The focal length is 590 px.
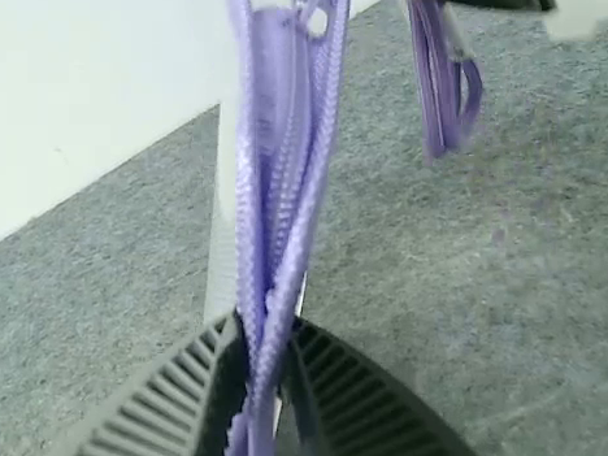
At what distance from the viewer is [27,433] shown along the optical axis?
0.328 m

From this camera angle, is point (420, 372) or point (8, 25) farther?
point (8, 25)

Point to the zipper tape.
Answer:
(272, 176)

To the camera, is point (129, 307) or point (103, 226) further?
point (103, 226)

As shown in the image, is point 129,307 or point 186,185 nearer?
point 129,307

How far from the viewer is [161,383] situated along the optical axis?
103 millimetres

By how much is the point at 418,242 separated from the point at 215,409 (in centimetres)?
25.8

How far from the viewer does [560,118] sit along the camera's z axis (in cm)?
38.3

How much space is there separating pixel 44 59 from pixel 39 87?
0.073 ft

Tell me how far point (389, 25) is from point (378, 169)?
20.5cm

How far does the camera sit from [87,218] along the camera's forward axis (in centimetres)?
46.3

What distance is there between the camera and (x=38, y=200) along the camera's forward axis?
48.7 centimetres

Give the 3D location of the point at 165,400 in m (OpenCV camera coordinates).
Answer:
(-0.023, 0.029, 0.099)

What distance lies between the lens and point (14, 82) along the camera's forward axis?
0.444 meters

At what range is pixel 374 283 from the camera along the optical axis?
1.086 ft

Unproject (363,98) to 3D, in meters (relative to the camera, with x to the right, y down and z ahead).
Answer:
(0.047, -0.104, 0.469)

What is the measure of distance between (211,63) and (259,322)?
442 millimetres

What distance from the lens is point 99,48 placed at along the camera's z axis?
0.468 metres
